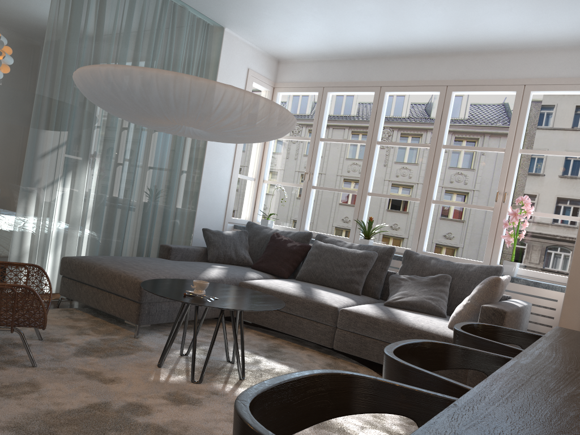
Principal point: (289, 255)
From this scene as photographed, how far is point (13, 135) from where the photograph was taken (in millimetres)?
3605

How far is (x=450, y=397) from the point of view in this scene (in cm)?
101

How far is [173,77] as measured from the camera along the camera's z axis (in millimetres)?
2668

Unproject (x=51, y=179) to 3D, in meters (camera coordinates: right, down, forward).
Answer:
(-1.85, -0.59, 3.90)

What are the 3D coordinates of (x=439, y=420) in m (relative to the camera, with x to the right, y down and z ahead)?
(0.25, 0.28, 0.84)

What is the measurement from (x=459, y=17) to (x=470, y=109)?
58482mm

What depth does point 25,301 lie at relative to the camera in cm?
244

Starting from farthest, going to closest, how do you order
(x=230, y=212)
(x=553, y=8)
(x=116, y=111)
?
(x=230, y=212) > (x=553, y=8) > (x=116, y=111)

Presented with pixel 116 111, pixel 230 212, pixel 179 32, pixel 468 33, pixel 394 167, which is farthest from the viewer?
pixel 394 167

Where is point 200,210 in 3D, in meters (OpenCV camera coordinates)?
(-0.95, -0.47, 5.28)

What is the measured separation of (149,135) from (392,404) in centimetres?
409

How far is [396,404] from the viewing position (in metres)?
1.04

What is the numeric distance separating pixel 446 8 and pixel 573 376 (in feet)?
11.2

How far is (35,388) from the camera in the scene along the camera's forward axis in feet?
7.62

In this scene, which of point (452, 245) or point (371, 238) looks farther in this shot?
point (452, 245)

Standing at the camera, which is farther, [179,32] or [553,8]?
[179,32]

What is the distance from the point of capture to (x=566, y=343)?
1.92 m

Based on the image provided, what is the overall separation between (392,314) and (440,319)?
37 cm

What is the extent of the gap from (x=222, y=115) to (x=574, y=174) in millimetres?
57566

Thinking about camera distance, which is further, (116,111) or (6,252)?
(6,252)

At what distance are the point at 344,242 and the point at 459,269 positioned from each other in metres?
1.11

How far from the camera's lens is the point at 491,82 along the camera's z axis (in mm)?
4543

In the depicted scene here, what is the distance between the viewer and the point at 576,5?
3.53 meters
